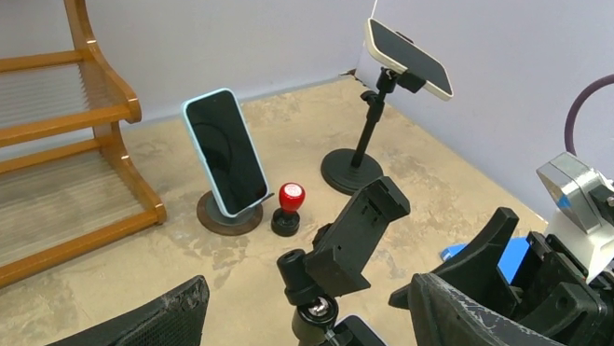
Operator: To come at the phone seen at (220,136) from its side facing away from the gripper, should you approach it from its right or left, in the camera's view?
Robot: left
Operator: After mirroring the image left-to-right, on which side of the gripper, right or left, would the phone sit?
Robot: right
Operator: If the gripper swept sideways toward the red knob, which of its sides, right or left, would the gripper reach first, as seen from the camera?
Robot: right
